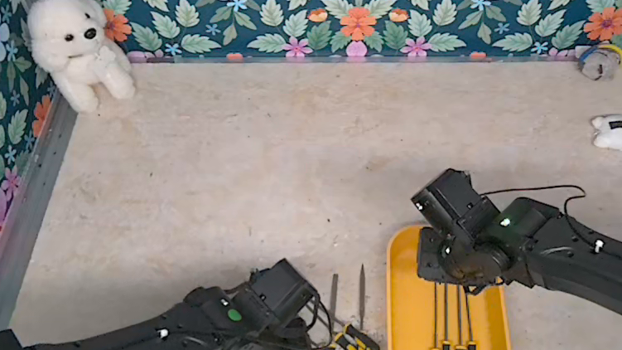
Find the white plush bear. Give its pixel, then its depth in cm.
(83, 63), 108.8 cm
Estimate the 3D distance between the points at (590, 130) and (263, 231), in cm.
62.6
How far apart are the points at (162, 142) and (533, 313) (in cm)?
68.8
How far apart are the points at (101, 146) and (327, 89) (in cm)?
43.5
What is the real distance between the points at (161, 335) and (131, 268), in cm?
43.5
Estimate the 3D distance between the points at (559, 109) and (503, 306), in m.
0.46
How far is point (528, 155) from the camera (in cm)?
108.9
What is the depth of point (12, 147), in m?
1.09
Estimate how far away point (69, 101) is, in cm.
113.6
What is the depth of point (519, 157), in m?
1.09
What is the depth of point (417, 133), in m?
1.11
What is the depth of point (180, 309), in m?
0.60
